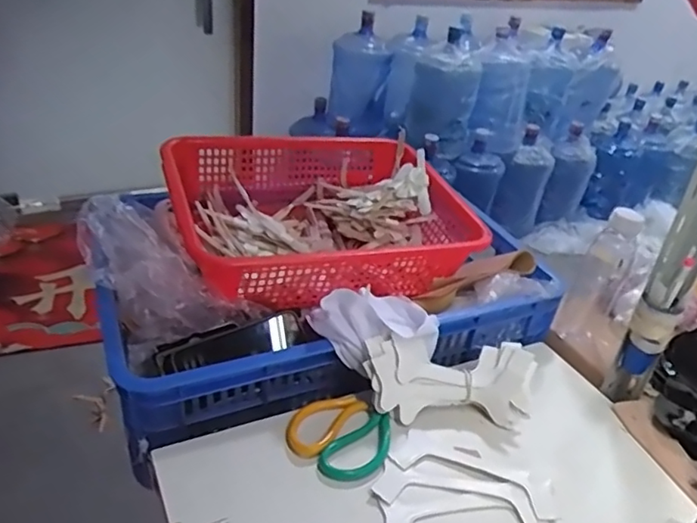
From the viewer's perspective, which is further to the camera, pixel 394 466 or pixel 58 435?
pixel 58 435

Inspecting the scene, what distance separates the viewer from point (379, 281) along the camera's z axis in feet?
2.599

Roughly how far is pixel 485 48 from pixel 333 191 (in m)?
1.524

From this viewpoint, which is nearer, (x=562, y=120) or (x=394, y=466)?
(x=394, y=466)

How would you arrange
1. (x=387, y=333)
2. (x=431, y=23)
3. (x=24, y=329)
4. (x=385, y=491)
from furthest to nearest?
(x=431, y=23)
(x=24, y=329)
(x=387, y=333)
(x=385, y=491)

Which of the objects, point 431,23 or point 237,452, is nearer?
point 237,452

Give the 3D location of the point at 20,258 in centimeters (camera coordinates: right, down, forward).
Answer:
(-117.8, -1.1, 208.1)

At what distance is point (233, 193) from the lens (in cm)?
88.7

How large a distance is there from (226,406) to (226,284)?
0.458 feet

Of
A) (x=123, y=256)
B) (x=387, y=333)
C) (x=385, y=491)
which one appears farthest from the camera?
(x=123, y=256)

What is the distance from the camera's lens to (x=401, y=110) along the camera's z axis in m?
2.266

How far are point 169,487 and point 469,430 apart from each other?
12.66 inches

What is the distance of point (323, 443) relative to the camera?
1.979 feet

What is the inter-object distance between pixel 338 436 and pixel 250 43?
5.743 ft

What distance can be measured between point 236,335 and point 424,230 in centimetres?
37.1

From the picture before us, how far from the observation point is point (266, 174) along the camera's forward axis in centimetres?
93.3

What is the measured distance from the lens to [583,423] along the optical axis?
0.660 m

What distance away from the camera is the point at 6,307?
1.868 m

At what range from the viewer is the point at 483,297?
792mm

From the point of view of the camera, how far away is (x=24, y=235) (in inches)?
83.79

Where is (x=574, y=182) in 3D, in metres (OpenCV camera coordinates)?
(0.961, -0.338, 2.465)

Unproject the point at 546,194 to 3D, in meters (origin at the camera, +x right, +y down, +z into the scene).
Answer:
(0.848, -0.285, 2.484)

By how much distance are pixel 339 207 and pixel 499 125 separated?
1.582m
